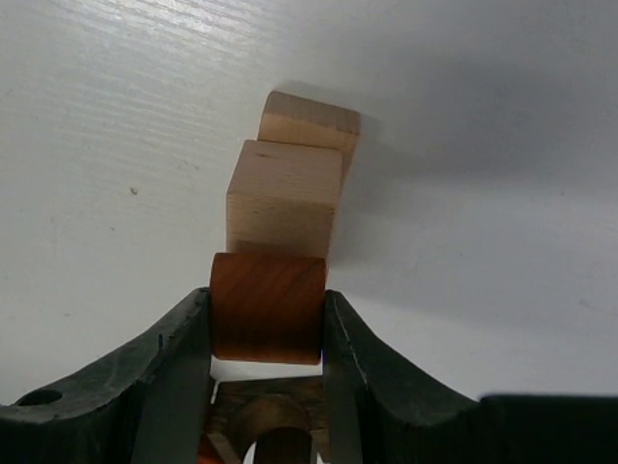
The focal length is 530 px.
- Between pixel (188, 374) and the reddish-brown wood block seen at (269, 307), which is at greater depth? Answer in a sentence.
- The farther one is the reddish-brown wood block seen at (269, 307).
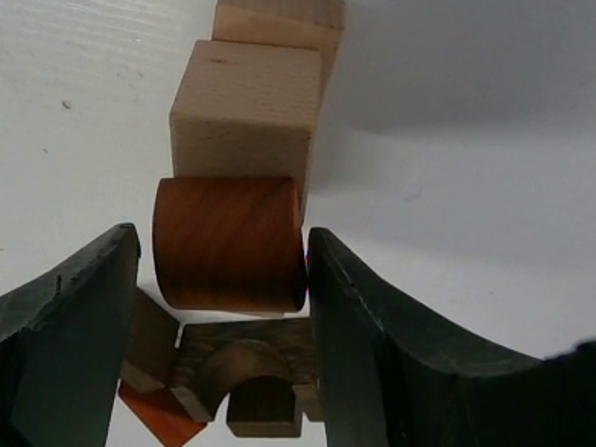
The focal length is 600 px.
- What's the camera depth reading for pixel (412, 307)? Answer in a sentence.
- It's roughly 9.7 cm from the lens.
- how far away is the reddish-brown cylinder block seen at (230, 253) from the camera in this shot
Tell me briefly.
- 12.5 cm.
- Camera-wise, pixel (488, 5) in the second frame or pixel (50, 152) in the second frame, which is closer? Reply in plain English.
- Pixel (488, 5) in the second frame, by the look of it.
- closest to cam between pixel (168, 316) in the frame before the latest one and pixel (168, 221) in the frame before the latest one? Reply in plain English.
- Pixel (168, 316) in the frame before the latest one, it seems.
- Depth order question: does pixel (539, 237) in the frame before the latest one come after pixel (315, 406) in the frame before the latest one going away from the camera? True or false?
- false
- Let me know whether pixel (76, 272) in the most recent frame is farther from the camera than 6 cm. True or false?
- true
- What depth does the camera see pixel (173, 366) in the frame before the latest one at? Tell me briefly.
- 9.5 cm from the camera.
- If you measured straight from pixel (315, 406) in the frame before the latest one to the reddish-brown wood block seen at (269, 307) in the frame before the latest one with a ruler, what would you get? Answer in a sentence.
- My estimate is 12.1 cm.
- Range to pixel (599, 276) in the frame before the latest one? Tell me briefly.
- 20.2 cm.
